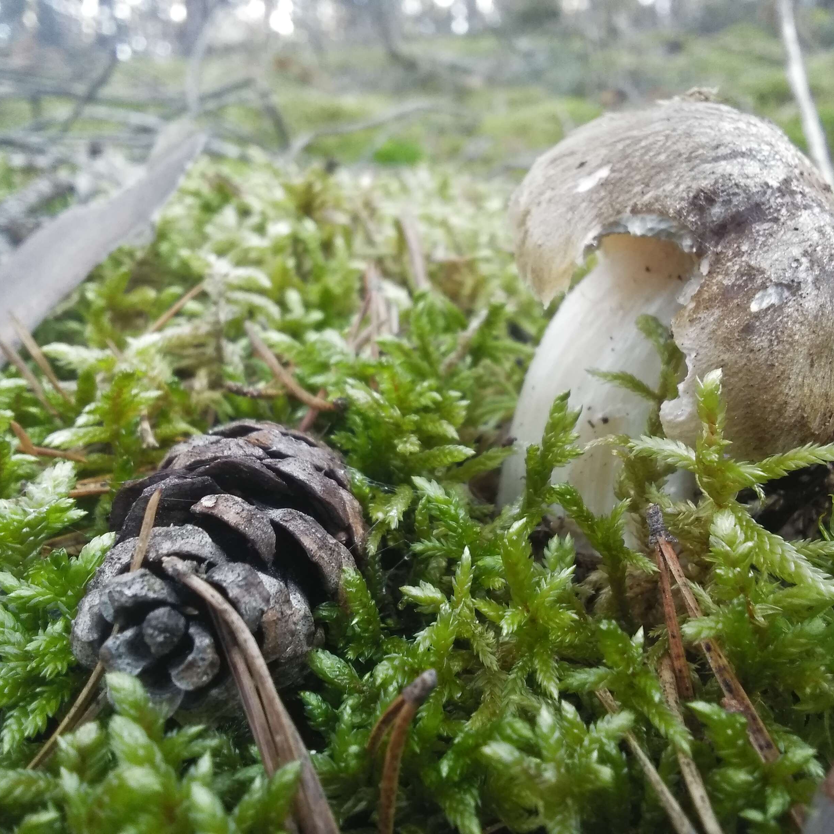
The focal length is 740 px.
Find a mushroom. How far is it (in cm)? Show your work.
Pixel: (693, 274)
Opposite edges: (673, 487), (710, 104)
Size in the image = √((710 − 673)² + (487 − 104)²) = 385 px
Real size ≈ 5.7 cm
Distance from the camera = focal length × real size / size in the image = 740 × 5.7 / 385 = 11.0 cm
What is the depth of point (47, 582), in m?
0.098
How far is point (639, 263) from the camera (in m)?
0.124
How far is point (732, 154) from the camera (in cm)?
11.0
